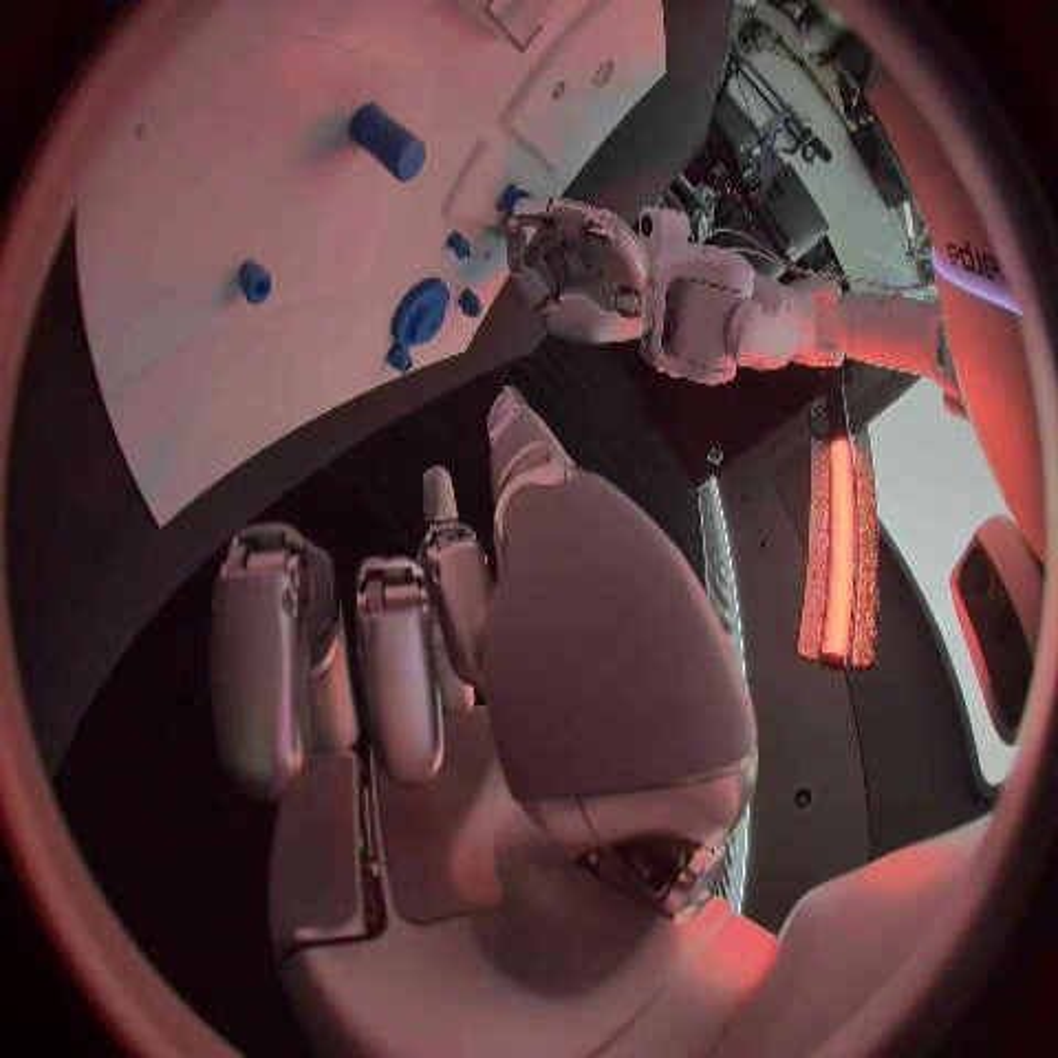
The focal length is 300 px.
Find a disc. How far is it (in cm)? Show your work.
Position in the image: (422, 309)
Edge pixels: (396, 339), (446, 289)
Span in the image = sqrt((446 - 396)**2 + (339 - 289)**2) = 71 px
Real span ~ 5.8 cm
Distance = focal length * real span / span in the image = 300 * 5.8 / 71 = 24.5 cm
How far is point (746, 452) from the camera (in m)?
2.153
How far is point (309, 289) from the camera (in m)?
0.128
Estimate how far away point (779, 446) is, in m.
1.867
